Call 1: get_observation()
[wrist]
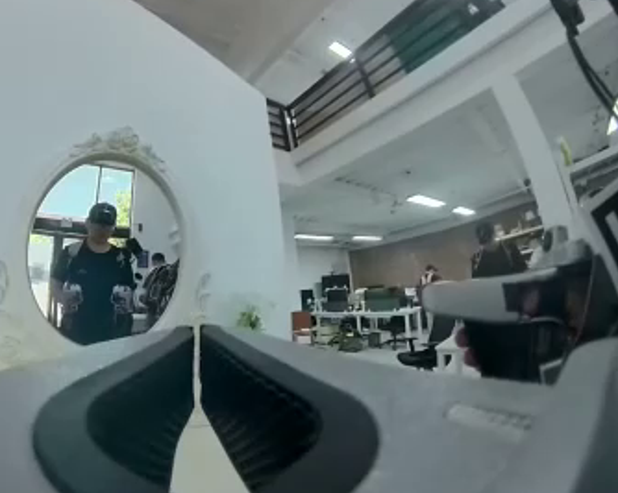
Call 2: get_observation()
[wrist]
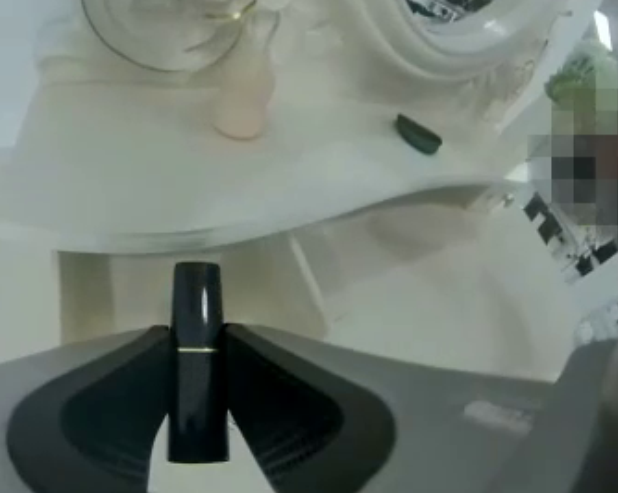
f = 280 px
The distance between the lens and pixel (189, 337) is 10.0 cm.
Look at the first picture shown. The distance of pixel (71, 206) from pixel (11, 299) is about 31.4 cm.
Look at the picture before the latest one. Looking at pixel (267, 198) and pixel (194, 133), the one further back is pixel (267, 198).
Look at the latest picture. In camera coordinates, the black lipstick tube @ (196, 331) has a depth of 10.1 cm.
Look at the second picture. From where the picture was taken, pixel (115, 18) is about 11.4 cm away.
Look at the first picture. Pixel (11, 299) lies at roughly 42.6 cm from the camera.
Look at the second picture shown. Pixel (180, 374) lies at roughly 9.7 cm from the camera.
